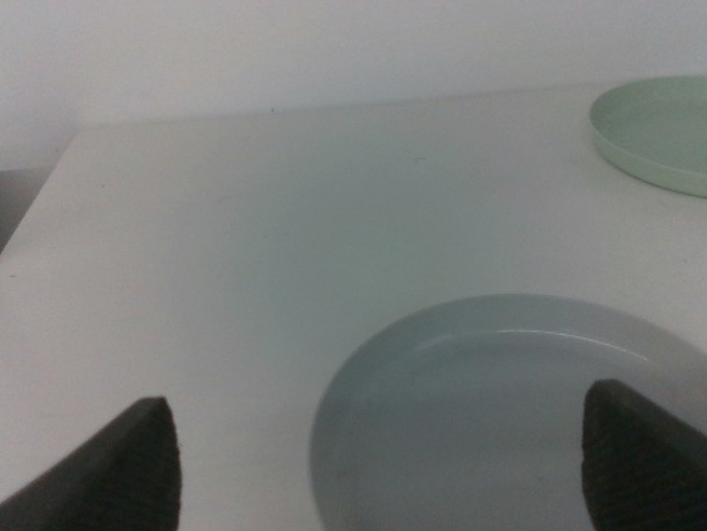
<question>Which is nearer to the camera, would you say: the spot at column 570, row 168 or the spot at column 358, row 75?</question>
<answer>spot at column 570, row 168</answer>
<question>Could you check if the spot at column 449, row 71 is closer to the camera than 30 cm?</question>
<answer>no</answer>
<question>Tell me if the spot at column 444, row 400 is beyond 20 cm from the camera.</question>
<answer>yes</answer>
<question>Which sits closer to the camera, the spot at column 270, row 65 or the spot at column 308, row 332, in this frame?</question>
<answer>spot at column 308, row 332</answer>
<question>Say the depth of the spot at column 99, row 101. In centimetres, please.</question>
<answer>59.8</answer>
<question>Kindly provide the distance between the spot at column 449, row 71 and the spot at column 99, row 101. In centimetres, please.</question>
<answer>31.1</answer>
